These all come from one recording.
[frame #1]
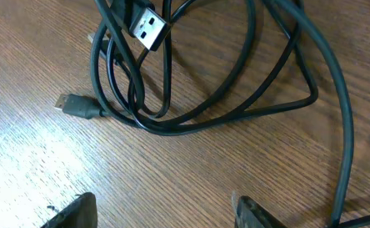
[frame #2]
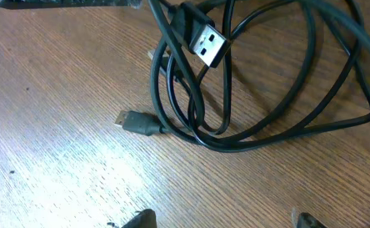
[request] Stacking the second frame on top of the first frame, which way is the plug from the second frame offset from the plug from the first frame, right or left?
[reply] right
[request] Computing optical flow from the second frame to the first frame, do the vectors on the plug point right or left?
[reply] left
